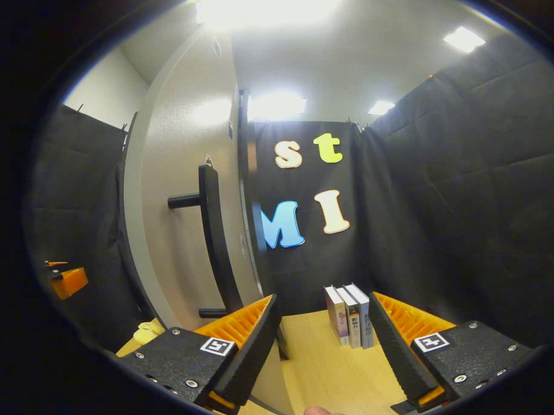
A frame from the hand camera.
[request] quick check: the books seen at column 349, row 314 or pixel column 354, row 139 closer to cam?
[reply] The books seen at column 349, row 314.
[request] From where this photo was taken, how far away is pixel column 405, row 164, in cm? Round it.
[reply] About 82 cm.
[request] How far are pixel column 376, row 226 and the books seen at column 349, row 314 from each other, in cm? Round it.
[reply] About 72 cm.
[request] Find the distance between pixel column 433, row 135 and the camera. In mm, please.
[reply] About 593 mm.
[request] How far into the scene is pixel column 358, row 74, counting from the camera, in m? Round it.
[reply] About 1.94 m.
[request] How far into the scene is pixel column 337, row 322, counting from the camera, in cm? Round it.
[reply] About 47 cm.
